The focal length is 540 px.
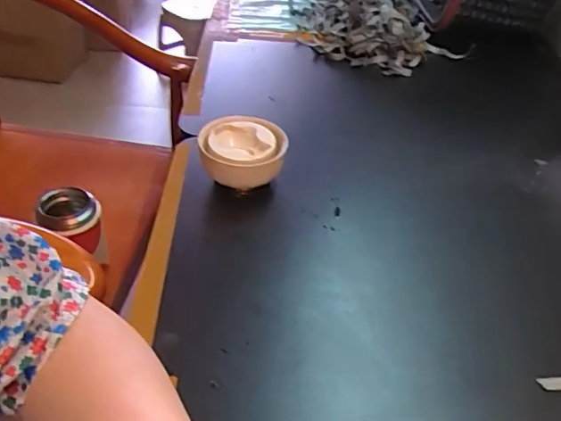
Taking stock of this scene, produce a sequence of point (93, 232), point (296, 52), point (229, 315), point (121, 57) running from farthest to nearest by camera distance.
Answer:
point (121, 57) > point (296, 52) > point (93, 232) > point (229, 315)

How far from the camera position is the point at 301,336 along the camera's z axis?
1.441ft

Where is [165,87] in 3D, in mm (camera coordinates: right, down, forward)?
(-458, -488, 2134)

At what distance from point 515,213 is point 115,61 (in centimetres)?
187.7

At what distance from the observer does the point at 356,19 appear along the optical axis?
91.4cm

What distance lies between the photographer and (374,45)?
86.9 centimetres

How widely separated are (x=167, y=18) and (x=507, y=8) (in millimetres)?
1608

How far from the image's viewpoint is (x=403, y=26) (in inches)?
33.78

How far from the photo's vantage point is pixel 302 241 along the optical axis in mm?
521

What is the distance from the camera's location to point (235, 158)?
548mm

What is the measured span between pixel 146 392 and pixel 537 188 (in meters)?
0.498

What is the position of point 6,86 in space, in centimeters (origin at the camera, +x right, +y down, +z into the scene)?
(-111.2, -50.5, 217.5)

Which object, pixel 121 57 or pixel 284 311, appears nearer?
pixel 284 311

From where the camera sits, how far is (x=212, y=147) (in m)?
0.560

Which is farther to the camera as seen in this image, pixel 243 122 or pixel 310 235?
pixel 243 122

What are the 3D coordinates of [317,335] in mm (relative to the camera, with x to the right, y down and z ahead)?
(31, 103, 441)

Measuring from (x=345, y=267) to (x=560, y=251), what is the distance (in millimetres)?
234

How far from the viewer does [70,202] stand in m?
0.786

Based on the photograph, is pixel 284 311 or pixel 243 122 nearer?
pixel 284 311

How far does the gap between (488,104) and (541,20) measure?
18.7 centimetres

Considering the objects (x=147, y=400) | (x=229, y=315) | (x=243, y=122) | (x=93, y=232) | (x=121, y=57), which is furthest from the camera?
(x=121, y=57)

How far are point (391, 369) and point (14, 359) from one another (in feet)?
0.895

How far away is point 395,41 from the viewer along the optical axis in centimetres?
85.4
